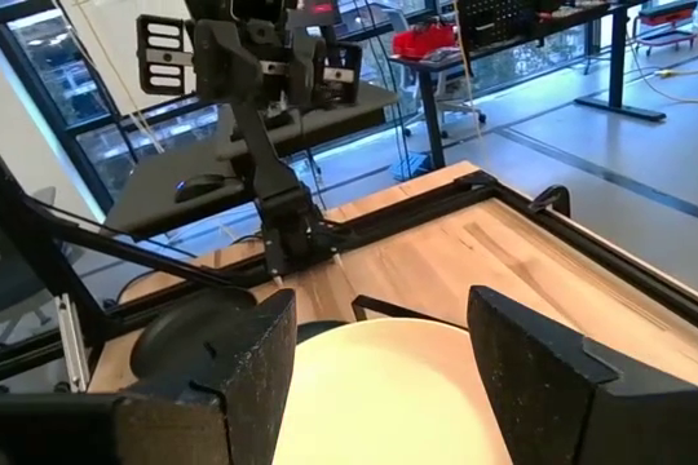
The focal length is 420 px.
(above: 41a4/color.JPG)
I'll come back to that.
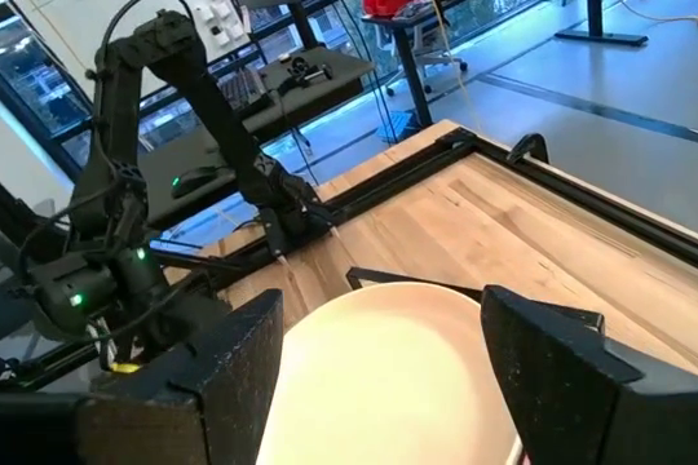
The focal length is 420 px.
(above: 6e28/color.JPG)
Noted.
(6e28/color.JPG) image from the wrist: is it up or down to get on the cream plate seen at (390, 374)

down

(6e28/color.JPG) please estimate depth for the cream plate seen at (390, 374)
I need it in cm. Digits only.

29.4

